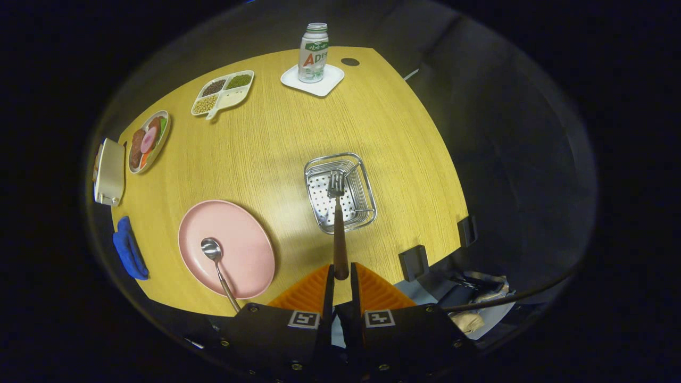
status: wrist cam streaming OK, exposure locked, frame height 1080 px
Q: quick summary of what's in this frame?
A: A fisheye view of a gripper with orange fingers holding a fork over a metal basket on a table, with a pink plate and spoon, a divided dish, a plate of food and a bottle on a white dish around it.
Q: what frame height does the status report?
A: 1080 px
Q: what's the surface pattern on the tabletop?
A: light wood grain
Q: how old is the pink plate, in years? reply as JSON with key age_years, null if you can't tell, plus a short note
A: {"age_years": null, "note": "can't tell the plate's age from a photo"}
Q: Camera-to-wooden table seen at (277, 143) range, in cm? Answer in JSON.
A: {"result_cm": 29.8}
